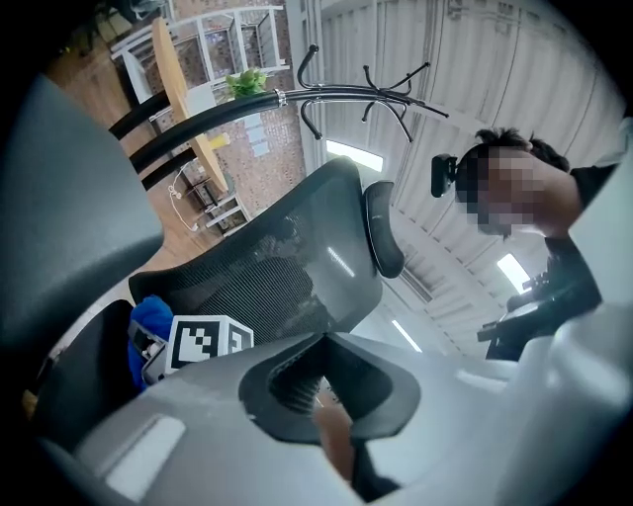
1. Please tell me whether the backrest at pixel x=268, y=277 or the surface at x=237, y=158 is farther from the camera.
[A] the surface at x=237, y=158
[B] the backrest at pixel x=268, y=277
A
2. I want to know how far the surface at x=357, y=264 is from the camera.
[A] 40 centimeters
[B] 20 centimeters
A
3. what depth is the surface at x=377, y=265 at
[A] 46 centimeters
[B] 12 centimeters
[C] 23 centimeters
A
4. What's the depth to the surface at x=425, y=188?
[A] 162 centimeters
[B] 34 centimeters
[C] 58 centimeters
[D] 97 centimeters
A
